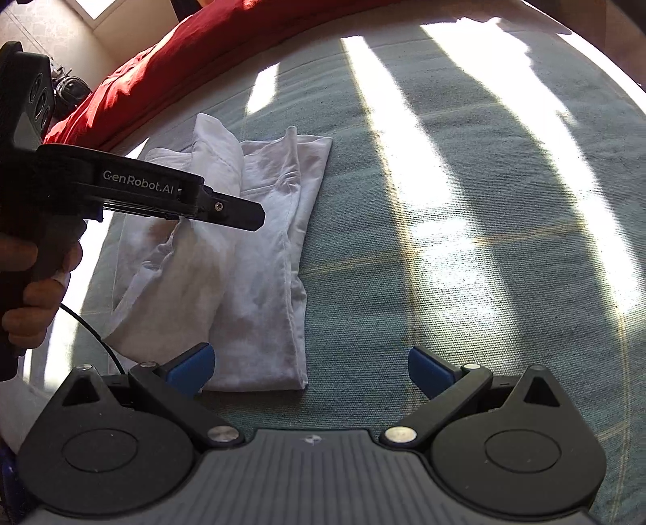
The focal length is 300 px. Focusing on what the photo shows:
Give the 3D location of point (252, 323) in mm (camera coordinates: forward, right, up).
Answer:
(211, -42, -32)

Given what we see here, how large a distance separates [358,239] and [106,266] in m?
0.36

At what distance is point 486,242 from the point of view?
181 millimetres

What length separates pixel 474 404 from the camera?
70 millimetres

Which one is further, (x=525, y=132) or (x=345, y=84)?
(x=345, y=84)

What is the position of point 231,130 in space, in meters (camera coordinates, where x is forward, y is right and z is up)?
(0.369, -0.112, 0.203)

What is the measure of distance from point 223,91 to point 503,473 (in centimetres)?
59.4

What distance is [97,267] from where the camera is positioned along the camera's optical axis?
0.38 metres

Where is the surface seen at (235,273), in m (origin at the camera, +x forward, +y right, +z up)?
(0.236, -0.061, 0.004)

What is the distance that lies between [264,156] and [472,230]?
0.662ft

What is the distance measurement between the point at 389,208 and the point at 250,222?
104mm

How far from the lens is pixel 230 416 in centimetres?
20.1

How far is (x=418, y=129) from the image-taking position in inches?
9.59

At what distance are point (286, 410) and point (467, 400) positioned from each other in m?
0.14

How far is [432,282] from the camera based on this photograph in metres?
0.18

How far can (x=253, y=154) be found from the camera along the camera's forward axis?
29.3cm

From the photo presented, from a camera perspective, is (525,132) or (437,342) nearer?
(437,342)

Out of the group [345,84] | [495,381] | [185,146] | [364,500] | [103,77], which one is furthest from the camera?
[103,77]

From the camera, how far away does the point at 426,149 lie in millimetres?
230

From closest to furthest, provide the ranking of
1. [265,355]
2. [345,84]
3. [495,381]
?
[495,381]
[265,355]
[345,84]

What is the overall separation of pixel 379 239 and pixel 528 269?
10.8 cm

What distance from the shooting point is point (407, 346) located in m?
0.17

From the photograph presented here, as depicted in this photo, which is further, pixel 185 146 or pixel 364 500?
pixel 185 146
